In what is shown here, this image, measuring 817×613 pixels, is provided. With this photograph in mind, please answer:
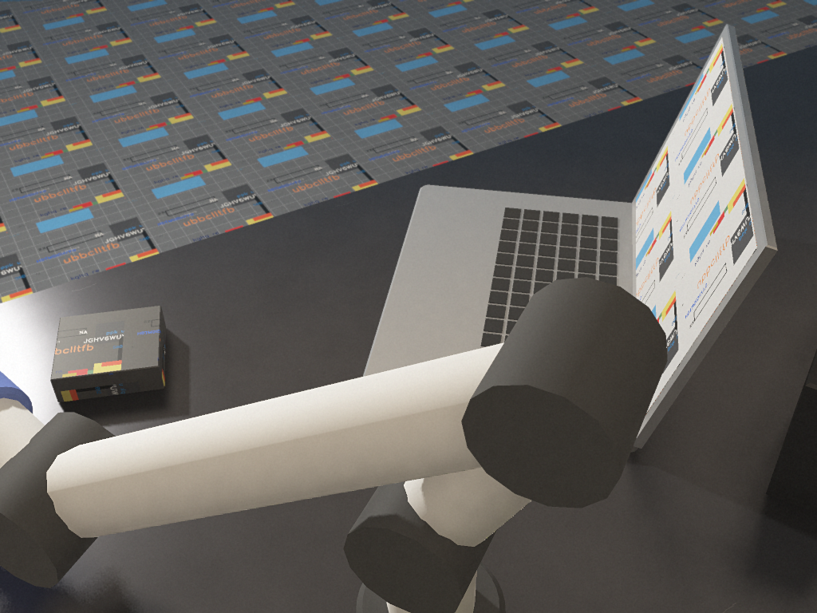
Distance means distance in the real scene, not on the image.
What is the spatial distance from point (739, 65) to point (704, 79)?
0.235 ft

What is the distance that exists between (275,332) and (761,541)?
0.424 metres

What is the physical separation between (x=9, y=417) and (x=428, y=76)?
224.4 centimetres

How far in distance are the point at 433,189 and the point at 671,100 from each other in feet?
1.169

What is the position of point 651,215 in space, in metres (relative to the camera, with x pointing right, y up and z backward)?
(0.221, 0.082, -0.869)

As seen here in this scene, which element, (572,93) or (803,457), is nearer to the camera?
(803,457)

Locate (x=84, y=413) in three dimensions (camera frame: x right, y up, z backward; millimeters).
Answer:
(-259, -85, -762)

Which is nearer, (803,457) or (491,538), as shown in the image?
(491,538)

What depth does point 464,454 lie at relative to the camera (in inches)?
16.87

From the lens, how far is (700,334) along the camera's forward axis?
2.121 ft

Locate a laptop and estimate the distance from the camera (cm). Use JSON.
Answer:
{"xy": [636, 246], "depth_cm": 88.8}

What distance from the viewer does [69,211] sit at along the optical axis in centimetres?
219.7

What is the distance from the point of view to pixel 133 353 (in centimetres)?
77.7

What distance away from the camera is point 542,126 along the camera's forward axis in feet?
8.099

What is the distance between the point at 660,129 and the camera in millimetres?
1092

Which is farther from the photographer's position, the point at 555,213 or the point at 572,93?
the point at 572,93

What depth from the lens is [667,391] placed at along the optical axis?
67.7 centimetres

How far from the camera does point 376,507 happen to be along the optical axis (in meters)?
0.508
